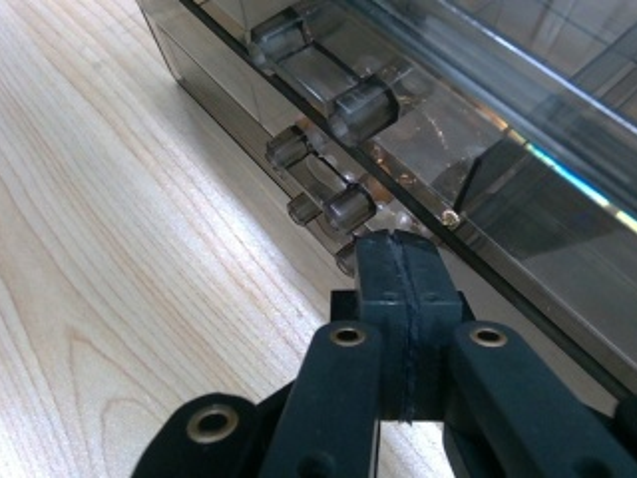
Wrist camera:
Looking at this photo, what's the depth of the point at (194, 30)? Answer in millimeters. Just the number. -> 139
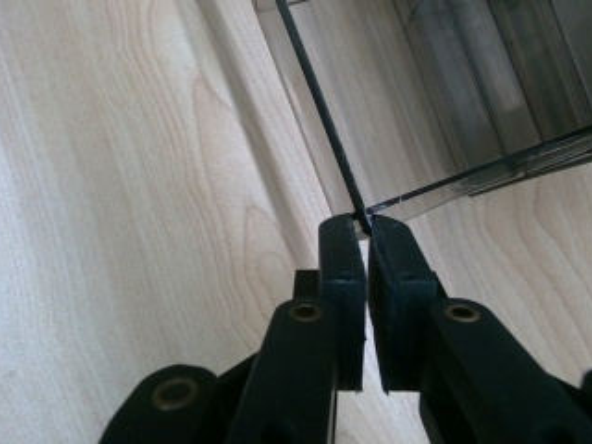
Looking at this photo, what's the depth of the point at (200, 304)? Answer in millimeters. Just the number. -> 160
